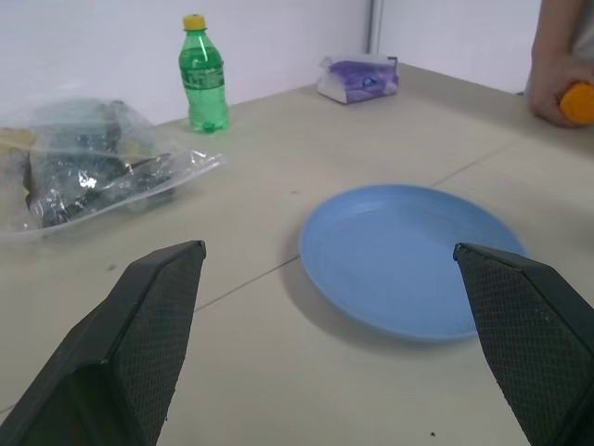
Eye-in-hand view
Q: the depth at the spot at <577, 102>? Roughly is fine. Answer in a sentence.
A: By my estimate, the spot at <577, 102> is 53 cm from the camera.
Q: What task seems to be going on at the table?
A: Perhaps placing an object on the plate
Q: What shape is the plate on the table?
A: Round
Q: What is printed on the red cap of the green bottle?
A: The cap is yellow, not red
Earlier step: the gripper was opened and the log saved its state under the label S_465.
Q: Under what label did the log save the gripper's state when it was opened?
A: The gripper's state was saved under the label S_465.
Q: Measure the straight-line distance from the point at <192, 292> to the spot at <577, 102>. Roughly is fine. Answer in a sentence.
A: The estimated distance from the spot at <577, 102> to the point at <192, 292> is 65 cm.
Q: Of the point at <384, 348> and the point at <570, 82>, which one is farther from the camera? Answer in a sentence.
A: Between the point at <570, 82> and the point at <384, 348>, the greater distance from the camera belongs to the point at <570, 82>.
